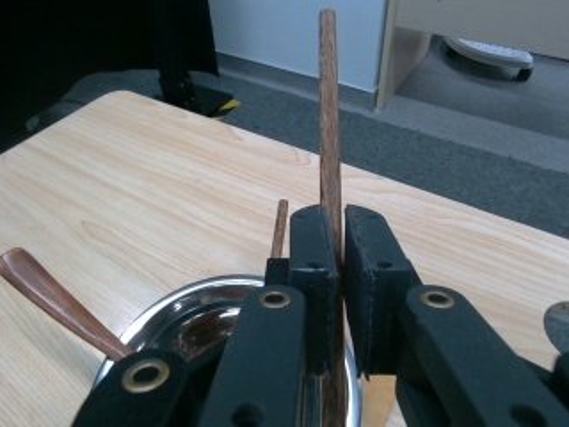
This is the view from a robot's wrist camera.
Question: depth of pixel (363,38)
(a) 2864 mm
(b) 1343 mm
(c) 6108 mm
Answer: b

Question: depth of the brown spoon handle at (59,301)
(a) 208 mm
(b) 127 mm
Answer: a

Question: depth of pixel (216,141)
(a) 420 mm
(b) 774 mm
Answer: a

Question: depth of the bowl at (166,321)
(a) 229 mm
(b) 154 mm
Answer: a

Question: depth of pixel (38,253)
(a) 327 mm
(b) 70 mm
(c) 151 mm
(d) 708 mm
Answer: a

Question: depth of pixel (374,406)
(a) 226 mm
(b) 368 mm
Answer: a

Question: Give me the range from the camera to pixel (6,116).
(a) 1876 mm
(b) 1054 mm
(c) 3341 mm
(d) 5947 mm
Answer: b

